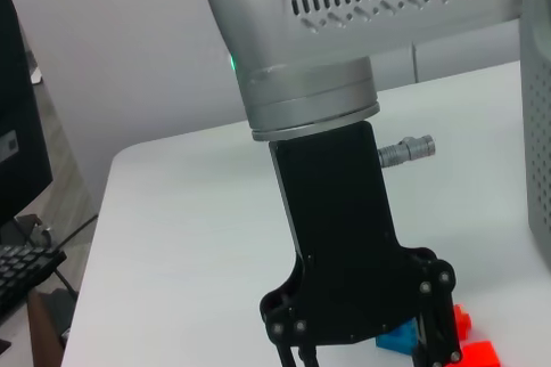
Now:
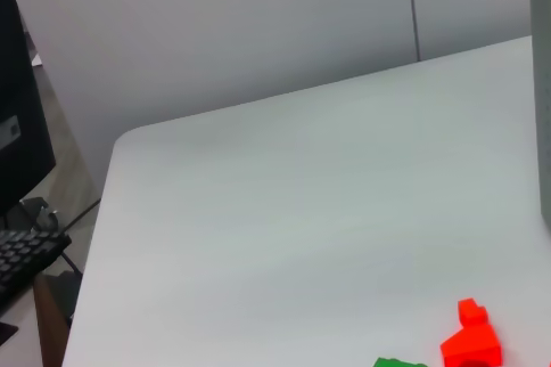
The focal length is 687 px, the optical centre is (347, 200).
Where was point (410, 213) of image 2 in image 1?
[408, 230]
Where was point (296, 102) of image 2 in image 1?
hidden
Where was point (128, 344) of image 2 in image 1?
[124, 359]
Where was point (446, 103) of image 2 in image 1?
[444, 122]
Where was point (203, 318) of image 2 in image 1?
[200, 334]
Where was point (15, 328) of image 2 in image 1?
[8, 344]
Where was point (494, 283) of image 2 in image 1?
[493, 300]
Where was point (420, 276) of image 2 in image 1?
hidden
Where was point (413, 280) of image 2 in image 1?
hidden
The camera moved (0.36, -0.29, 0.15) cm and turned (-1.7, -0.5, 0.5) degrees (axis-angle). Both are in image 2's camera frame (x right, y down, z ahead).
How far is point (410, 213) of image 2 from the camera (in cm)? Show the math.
Same point in image 1: (408, 230)
Lens distortion: small
Corrected for the turn = (408, 230) rotated by (1.7, 0.5, -0.5) degrees = (414, 209)
Parallax in x = 414 - 410 = 4 px, too small to triangulate
Estimated depth ≈ 51.6 cm
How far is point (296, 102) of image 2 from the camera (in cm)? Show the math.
Same point in image 1: hidden, so can't triangulate
Estimated depth ≈ 72.3 cm
